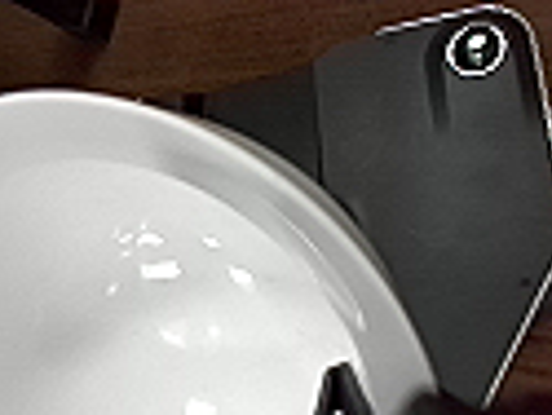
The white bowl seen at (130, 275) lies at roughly 16.3 centimeters from the camera.
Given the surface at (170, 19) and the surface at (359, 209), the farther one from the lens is the surface at (170, 19).
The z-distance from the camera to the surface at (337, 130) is 43.7 centimeters.
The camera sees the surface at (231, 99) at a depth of 60.1 centimeters.
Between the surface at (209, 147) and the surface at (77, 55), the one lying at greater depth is the surface at (77, 55).
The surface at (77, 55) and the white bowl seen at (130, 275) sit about 92.3 centimeters from each other.
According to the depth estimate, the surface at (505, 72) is 36.7 centimeters from the camera.
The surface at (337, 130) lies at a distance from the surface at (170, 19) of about 57.9 centimeters.
